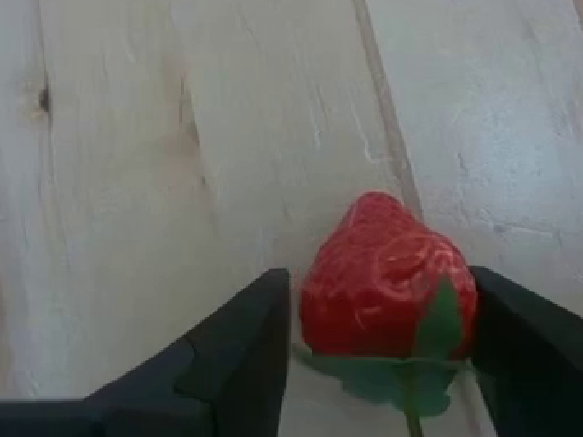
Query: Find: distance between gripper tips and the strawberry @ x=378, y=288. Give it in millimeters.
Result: 27 mm
